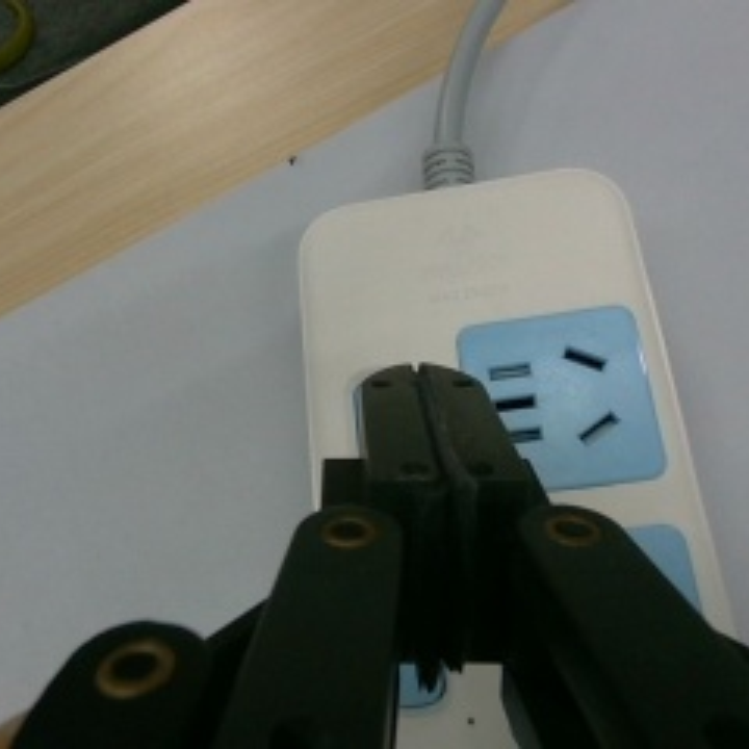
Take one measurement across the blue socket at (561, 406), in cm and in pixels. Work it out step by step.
Physical size ≈ 3.4 cm
Edges: (548, 316), (574, 489)
Size in the image = √((574 - 548)² + (489 - 316)²) = 175 px
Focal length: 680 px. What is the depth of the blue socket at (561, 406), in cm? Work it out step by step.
Depth = focal length × physical size / size in the image = 680 × 3.4 / 175 = 13.2 cm
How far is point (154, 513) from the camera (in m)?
0.166
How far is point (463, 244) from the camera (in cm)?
14.2
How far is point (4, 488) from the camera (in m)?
0.176
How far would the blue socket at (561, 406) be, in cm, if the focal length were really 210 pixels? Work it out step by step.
Depth = focal length × physical size / size in the image = 210 × 3.4 / 175 = 4.1 cm
